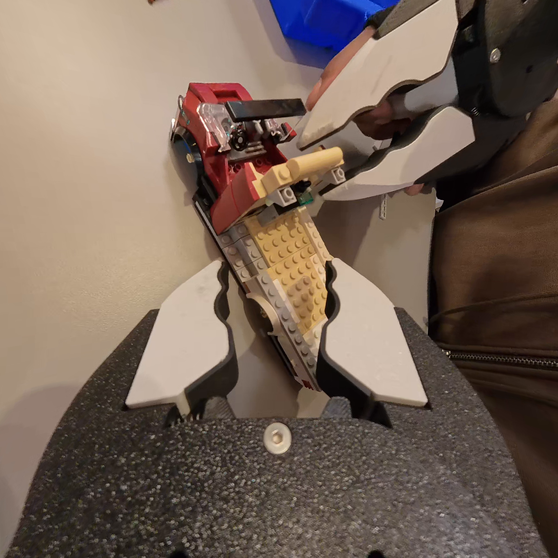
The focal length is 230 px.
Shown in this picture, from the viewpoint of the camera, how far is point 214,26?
17.9cm

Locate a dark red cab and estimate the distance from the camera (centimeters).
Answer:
(223, 126), 11.9 centimeters

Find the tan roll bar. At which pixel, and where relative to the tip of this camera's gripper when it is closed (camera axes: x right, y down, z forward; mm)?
(305, 164), offset (12, -40, -42)

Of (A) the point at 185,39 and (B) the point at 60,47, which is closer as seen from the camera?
(B) the point at 60,47

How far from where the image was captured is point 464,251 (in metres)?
0.266

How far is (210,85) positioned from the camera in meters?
0.125

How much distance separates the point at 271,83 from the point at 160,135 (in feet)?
0.393

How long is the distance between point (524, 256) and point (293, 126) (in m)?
0.243

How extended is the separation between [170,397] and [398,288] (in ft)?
0.811

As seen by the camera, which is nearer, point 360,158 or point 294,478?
point 294,478

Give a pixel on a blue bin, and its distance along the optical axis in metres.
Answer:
[317,27], 0.208 metres

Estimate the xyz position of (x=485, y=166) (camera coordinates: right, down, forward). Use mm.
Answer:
(254, -138, 287)

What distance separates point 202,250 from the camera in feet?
0.475

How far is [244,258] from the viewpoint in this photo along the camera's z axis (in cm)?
14.5

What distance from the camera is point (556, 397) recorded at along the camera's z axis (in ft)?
0.554

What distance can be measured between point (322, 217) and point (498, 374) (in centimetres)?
20.3

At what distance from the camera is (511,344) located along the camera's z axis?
0.664 feet

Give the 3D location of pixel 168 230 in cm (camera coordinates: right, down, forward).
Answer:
(-6.4, -2.8, 13.6)

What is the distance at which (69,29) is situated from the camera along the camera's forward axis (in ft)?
0.413

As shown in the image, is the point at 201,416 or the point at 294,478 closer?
the point at 294,478
